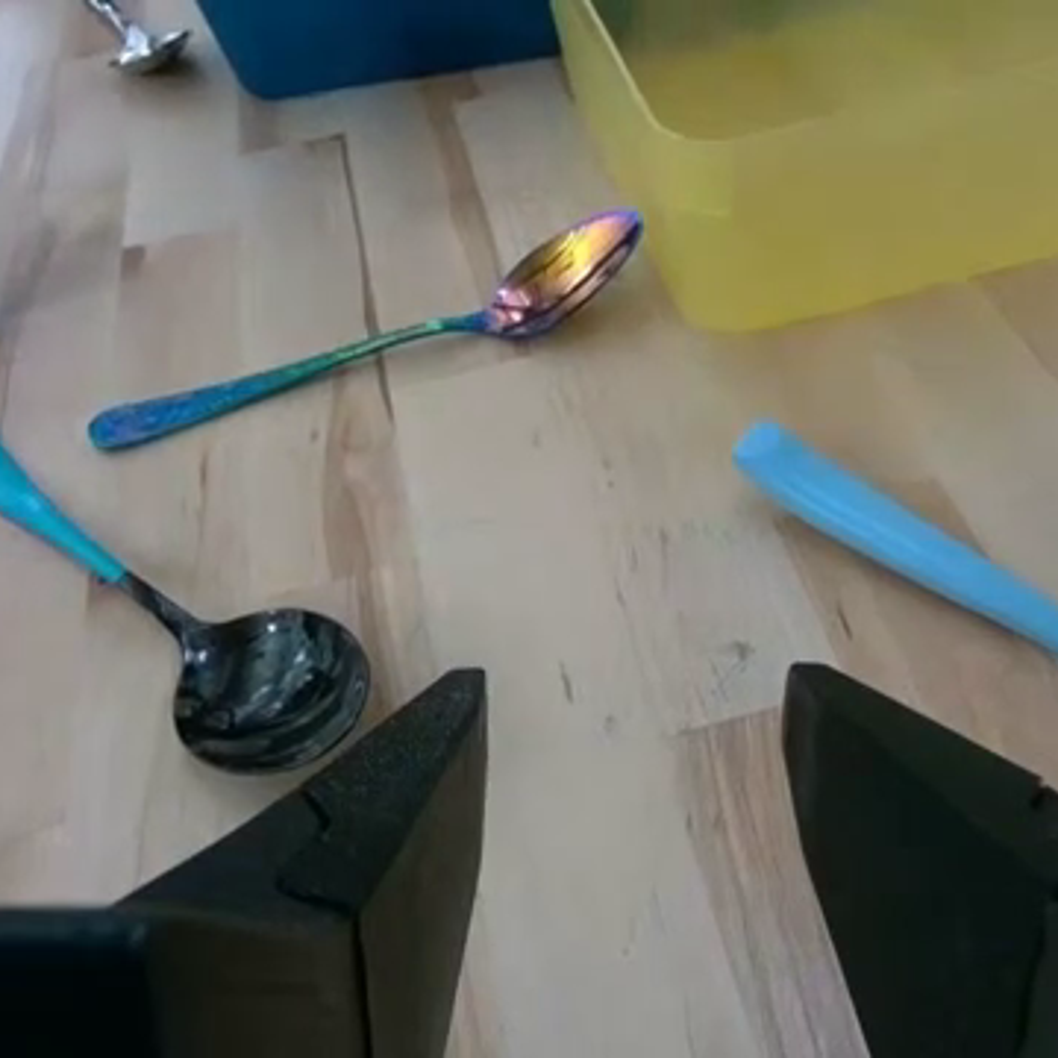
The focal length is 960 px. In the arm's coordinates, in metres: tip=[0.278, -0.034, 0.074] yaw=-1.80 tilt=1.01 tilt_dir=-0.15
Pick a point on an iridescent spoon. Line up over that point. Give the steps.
Iridescent spoon: pixel (565, 268)
Where the gripper would land: (668, 928)
Error right in the image ≈ -0.016 m
Error up in the image ≈ 0.182 m
Image right, in the arm's axes = (cos(yaw), sin(yaw)) = (cos(-1.80), sin(-1.80)) = (-0.227, -0.974)
Image up, in the arm's axes = (-sin(yaw), cos(yaw)) = (0.974, -0.227)
Move = error right · image right + error up · image up = -0.016 · (-0.227, -0.974) + 0.182 · (0.974, -0.227) = (0.181, -0.026) m
Target = tip + move = (0.278, -0.034) + (0.181, -0.026) = (0.459, -0.060) m
Distance to move = √(0.181² + (-0.026)²) = 0.183 m
Lined up already (within 0.02 m)? 0.183 ≥ 0.02, so no
